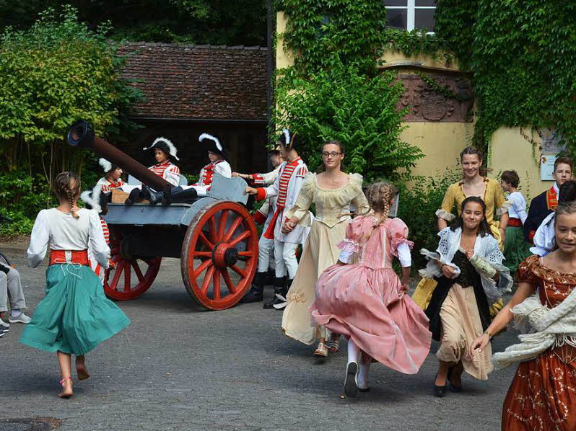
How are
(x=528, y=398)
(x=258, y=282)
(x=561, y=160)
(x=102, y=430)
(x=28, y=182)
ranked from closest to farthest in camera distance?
1. (x=528, y=398)
2. (x=102, y=430)
3. (x=561, y=160)
4. (x=258, y=282)
5. (x=28, y=182)

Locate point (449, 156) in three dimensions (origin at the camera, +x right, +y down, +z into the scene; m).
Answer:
(2.83, -1.03, 16.73)

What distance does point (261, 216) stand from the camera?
11891mm

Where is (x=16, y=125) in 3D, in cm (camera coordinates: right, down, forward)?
(-559, -185, 1982)

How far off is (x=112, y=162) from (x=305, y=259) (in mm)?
2622

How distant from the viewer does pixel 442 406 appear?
6.39 meters

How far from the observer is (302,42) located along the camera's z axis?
16.5m

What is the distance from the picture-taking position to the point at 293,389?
683 centimetres

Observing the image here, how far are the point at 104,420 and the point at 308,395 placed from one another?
1472 millimetres

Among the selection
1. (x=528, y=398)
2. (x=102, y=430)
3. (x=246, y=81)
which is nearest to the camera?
(x=528, y=398)

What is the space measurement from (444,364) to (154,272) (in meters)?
5.85

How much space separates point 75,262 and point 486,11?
10.3 meters

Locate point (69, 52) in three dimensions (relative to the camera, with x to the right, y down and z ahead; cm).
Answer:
(-480, -360, 2112)

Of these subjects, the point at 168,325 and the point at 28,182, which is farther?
the point at 28,182

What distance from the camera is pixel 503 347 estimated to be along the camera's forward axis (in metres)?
8.53

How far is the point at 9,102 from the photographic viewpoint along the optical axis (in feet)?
64.9

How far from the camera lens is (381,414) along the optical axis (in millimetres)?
6151

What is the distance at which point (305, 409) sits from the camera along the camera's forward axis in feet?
20.3

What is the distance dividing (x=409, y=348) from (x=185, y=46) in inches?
844

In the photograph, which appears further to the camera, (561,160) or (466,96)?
(466,96)

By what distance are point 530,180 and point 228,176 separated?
6224 millimetres

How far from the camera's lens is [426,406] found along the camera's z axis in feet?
21.0

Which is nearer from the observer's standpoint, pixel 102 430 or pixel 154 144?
pixel 102 430
